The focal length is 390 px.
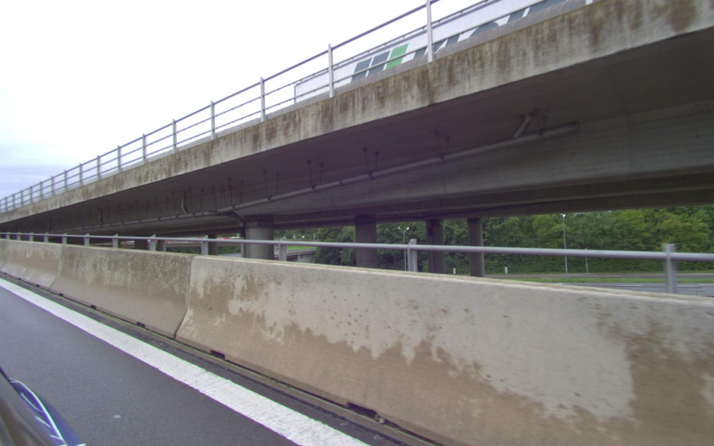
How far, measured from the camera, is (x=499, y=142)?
8813mm

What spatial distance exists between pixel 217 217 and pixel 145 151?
3.32 meters

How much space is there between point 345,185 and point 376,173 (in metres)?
1.04

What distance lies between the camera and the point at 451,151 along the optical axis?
8.22 meters

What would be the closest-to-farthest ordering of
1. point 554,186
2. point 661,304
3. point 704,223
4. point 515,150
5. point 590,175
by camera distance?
point 590,175 < point 515,150 < point 554,186 < point 661,304 < point 704,223

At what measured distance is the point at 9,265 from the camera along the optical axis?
39.0ft

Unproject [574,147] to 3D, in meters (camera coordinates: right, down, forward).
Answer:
(4.44, -1.50, 7.97)

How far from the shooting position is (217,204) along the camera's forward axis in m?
16.7

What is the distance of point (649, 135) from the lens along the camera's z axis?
23.5ft

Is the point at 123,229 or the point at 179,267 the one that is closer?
the point at 123,229

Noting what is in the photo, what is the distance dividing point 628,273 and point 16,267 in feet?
274

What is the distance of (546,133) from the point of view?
7027mm

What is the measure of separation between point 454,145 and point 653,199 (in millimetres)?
16017

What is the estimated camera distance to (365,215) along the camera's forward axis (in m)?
21.3

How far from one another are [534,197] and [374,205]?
23.4 ft

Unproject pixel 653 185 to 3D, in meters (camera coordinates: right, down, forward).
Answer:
(9.96, -1.21, 13.14)

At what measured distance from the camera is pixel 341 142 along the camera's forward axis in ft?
29.9

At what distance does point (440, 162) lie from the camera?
8.42m

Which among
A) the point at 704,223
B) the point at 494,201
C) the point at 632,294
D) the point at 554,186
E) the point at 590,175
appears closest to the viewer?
the point at 590,175

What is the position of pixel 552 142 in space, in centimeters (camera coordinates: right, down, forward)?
(412, -165, 823)

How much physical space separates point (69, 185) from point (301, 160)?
15.0m

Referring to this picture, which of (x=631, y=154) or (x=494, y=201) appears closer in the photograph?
(x=631, y=154)
